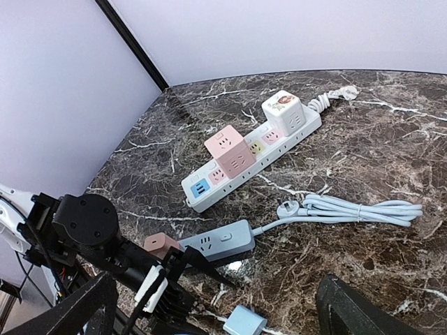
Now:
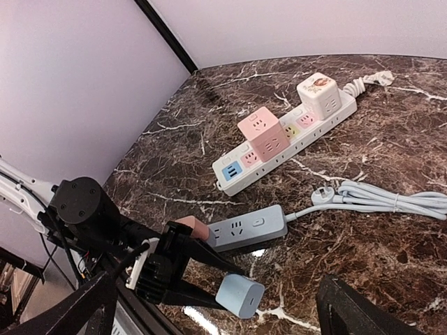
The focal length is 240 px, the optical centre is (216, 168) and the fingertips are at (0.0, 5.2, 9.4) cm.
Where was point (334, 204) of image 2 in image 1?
[300, 216]
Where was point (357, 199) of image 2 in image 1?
[322, 211]
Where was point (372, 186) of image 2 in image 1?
[335, 198]
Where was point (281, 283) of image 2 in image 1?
[251, 294]
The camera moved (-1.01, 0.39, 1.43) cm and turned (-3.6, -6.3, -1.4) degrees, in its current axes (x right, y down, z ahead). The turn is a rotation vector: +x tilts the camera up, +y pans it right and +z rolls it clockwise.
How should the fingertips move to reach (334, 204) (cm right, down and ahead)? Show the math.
In image 1: (300, 216)
Lens distortion: too large to triangulate
Depth by eye: about 30.0 cm
Right of the camera: about 16.2 cm
Down from the camera: about 4.9 cm
From the fingertips = (right, down, depth) - fingertips = (16.2, 4.9, 30.0) - (0.0, 5.2, 9.4) = (16.2, -0.3, 20.6) cm
Between the fingers? no
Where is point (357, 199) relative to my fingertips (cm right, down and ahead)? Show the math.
In image 1: (322, 211)
Lens distortion: too large to triangulate
Depth by eye: about 28.4 cm
Right of the camera: about 19.1 cm
Down from the camera: about 4.3 cm
From the fingertips = (right, down, depth) - fingertips = (19.1, 4.3, 28.4) - (0.0, 5.2, 9.4) = (19.1, -0.9, 19.0) cm
Between the fingers? no
